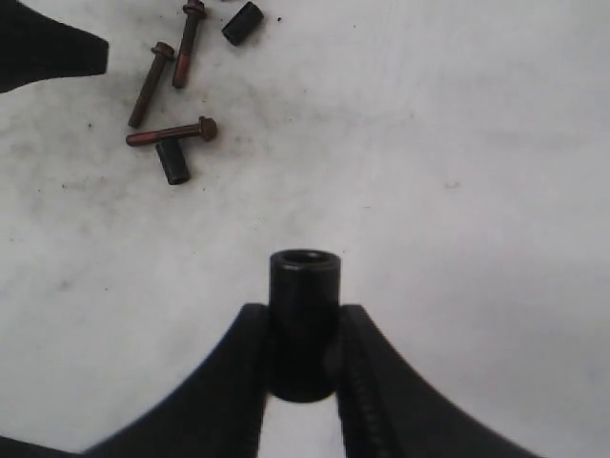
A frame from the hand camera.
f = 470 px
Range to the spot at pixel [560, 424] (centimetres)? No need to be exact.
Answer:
approx. 33 cm
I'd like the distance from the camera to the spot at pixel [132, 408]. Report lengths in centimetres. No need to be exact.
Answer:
approx. 35 cm
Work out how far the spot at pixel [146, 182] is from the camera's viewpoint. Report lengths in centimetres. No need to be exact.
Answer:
approx. 38 cm
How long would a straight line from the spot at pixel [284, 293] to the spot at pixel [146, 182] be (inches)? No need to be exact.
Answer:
approx. 12 in
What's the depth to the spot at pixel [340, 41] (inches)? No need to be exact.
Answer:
approx. 15 in
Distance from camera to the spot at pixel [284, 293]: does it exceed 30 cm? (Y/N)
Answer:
N
